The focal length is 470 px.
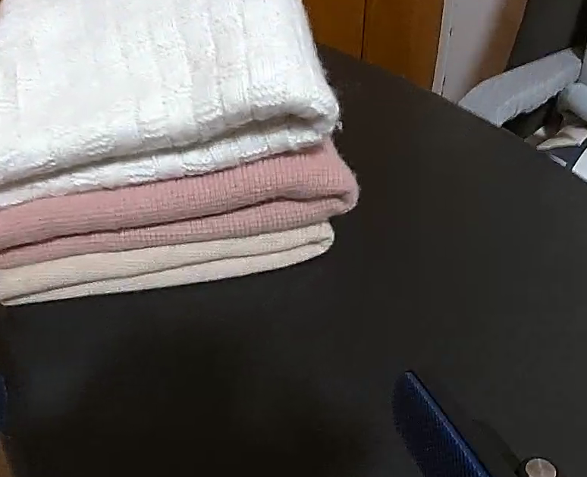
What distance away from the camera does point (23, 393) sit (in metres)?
0.254

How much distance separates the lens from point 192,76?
294 millimetres

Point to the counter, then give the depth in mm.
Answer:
[425,306], 320 mm

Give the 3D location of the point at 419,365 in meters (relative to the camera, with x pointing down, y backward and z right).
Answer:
(0.080, -0.285, 0.084)

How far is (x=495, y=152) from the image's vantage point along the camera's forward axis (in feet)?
1.558

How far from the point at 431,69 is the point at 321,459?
147.6cm

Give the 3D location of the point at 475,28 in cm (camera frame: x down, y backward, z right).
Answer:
(-63.3, -126.9, 59.4)

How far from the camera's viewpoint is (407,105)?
0.545 metres

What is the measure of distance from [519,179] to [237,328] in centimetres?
32.8

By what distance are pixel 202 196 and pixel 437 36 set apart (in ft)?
4.489

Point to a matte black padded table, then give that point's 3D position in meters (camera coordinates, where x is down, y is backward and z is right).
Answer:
(465, 275), at (0.028, -0.341, 0.133)

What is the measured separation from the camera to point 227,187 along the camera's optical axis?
1.037ft

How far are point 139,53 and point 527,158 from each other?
0.412 m

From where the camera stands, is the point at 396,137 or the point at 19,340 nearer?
the point at 19,340

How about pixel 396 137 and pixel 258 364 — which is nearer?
pixel 258 364

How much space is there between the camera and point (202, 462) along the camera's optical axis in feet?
0.774

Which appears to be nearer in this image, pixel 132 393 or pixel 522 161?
pixel 132 393

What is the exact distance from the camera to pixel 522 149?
48.5 cm

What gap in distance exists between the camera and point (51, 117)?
0.908ft

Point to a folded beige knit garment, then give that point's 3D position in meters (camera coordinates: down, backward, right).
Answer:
(169,267), at (0.021, -0.326, -0.089)
